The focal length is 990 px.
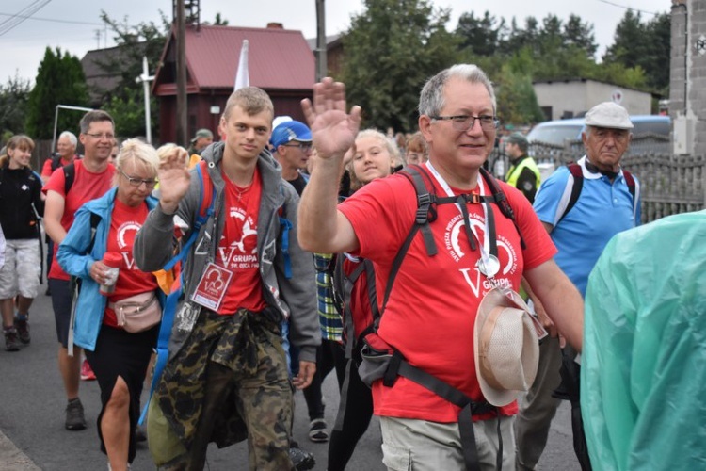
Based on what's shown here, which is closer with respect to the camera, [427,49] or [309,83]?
[427,49]

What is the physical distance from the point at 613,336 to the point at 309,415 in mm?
4864

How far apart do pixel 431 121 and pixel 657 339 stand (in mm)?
1572

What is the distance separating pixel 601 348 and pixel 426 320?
1.06 metres

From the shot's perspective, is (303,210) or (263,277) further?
(263,277)

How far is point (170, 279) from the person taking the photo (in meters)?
5.29

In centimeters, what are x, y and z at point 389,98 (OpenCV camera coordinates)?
(118, -447, 3225)

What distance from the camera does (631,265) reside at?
2.20 meters

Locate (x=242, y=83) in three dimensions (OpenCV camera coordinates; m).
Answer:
(-0.84, -1.15, 7.50)

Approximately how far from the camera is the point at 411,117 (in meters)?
33.5

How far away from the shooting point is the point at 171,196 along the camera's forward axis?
3994mm

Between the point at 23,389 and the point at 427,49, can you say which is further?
the point at 427,49

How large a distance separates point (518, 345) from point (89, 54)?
7630 centimetres

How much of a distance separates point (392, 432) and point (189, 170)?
1.49 metres

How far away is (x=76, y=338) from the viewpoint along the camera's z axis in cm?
537

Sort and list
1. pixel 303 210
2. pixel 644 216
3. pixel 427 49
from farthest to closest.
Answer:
pixel 427 49 > pixel 644 216 > pixel 303 210

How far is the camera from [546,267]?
3.66 meters

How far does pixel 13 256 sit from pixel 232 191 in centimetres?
626

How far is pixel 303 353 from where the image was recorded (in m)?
4.83

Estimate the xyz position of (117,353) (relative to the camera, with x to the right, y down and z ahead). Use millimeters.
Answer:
(-1271, 637, 5328)

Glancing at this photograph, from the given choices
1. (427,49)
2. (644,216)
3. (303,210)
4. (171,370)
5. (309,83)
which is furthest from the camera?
(309,83)

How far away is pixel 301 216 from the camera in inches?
120

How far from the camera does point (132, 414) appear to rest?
5363 millimetres
